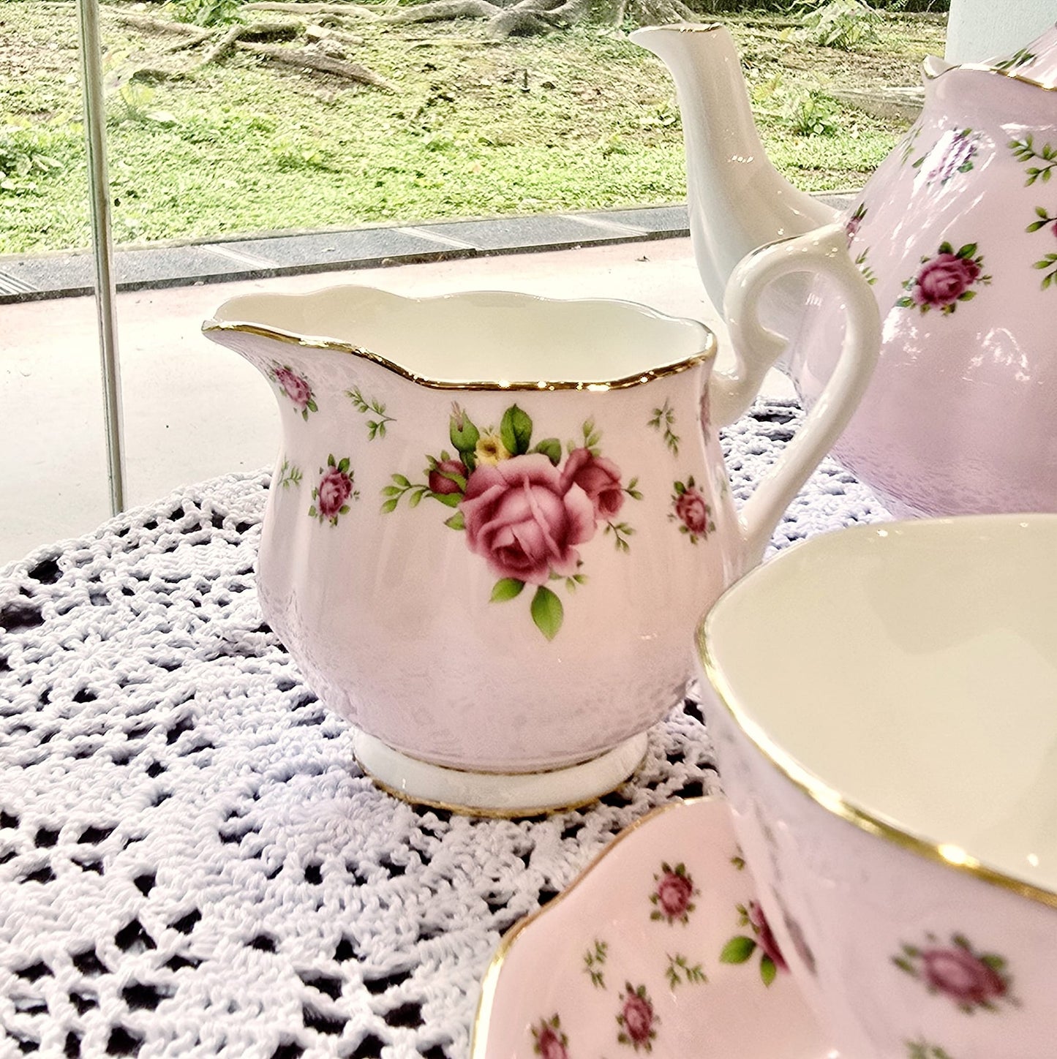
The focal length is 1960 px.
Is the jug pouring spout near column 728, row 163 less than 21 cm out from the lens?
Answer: No.
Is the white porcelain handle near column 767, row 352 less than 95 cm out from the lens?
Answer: Yes.
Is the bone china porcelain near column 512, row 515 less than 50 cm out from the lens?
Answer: Yes.
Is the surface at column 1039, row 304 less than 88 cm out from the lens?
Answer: Yes.
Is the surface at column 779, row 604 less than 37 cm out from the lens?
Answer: Yes.
